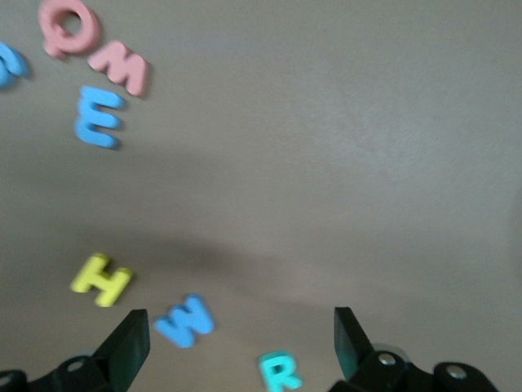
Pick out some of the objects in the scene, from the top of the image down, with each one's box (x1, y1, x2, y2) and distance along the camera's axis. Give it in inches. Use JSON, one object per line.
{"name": "pink letter Q", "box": [38, 0, 100, 60], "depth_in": 7.9}
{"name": "pink letter M", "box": [88, 41, 148, 96], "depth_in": 8.2}
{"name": "blue foam letter", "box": [75, 86, 123, 149], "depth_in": 8.3}
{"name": "yellow letter H", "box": [71, 253, 133, 307], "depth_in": 9.0}
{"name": "blue foam letter", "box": [154, 294, 215, 348], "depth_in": 9.5}
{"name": "blue foam letter", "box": [259, 351, 303, 392], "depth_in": 10.2}

